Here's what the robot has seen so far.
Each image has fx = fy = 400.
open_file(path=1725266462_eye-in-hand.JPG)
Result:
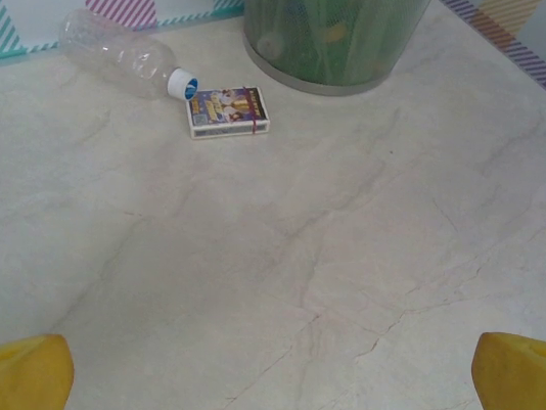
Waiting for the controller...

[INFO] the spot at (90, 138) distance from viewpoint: 0.42 m
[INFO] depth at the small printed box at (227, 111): 0.45 m
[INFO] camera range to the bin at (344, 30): 0.43 m
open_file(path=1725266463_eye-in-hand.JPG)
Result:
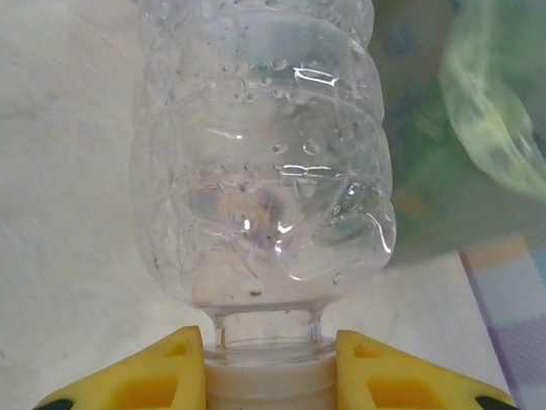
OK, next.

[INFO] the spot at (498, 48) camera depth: 0.24 m
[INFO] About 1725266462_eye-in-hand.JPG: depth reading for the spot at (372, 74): 0.50 m
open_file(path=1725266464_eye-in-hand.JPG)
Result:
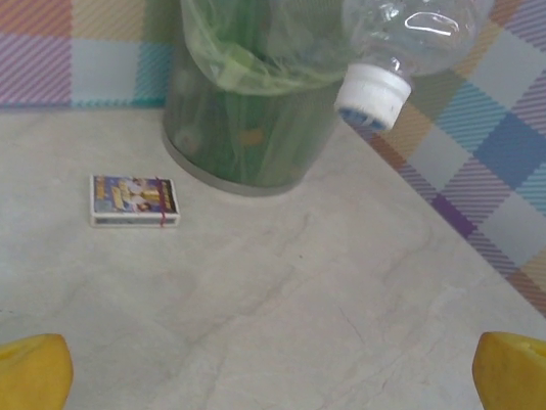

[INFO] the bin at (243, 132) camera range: 0.44 m
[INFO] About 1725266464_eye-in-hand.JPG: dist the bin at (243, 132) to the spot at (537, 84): 0.45 m
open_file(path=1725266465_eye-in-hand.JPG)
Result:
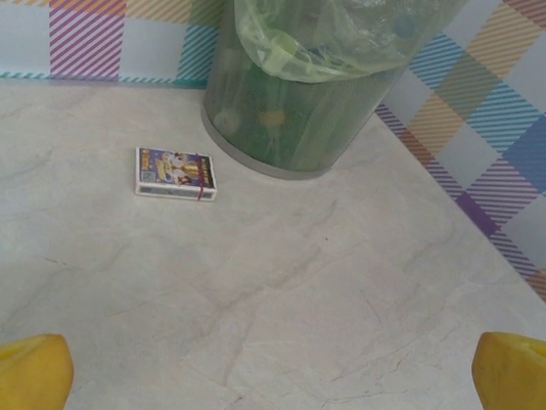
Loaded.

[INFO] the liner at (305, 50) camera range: 0.39 m
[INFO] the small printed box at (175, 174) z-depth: 0.44 m
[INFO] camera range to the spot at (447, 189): 0.76 m
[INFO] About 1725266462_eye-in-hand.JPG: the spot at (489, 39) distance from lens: 0.71 m
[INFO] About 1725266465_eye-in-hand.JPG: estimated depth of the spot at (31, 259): 0.34 m
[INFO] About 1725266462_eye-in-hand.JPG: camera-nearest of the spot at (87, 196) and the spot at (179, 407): the spot at (179, 407)
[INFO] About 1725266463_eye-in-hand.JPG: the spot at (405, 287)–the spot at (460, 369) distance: 0.12 m
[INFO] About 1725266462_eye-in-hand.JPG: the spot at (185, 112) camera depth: 0.46 m
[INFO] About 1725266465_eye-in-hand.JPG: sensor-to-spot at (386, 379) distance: 0.39 m
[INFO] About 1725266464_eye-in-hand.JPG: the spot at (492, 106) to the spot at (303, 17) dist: 0.44 m
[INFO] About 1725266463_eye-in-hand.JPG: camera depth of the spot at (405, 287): 0.44 m
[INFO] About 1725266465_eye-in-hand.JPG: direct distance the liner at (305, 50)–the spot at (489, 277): 0.41 m
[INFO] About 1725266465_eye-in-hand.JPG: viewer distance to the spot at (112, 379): 0.30 m
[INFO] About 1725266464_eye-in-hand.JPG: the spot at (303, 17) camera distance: 0.34 m
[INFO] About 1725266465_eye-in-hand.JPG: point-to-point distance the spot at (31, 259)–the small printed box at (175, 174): 0.16 m
